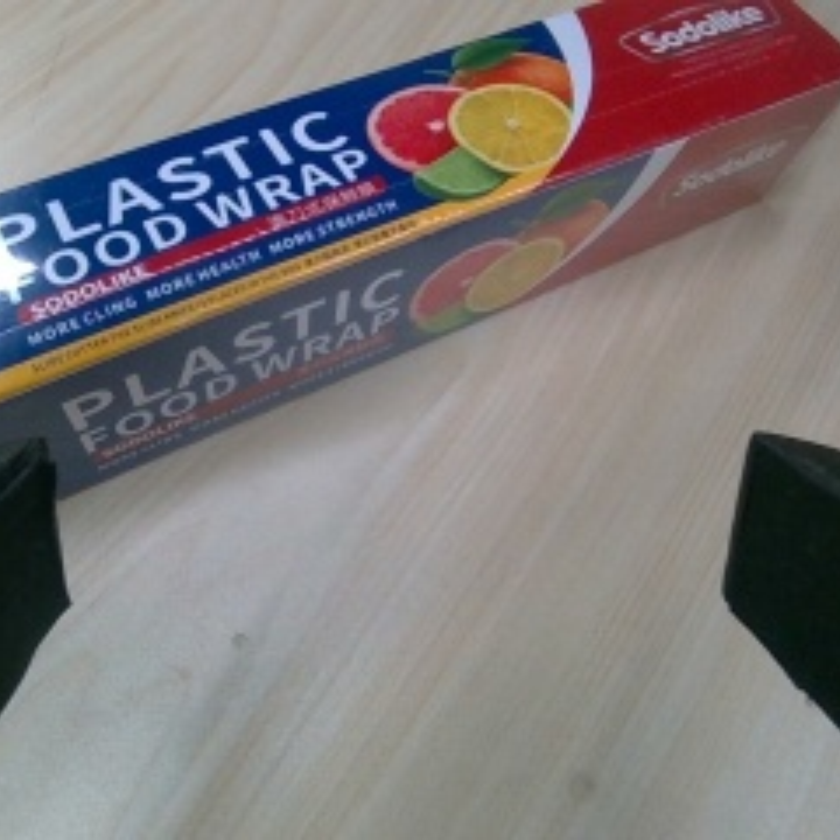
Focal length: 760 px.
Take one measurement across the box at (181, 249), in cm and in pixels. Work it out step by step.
True size ≈ 7.0 cm
Opposite edges: (148, 144), (237, 420)
Apparent size = √((237 − 148)² + (420 − 144)²) = 290 px
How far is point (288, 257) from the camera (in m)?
0.16
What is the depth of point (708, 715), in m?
0.18
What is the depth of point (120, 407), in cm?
17.0
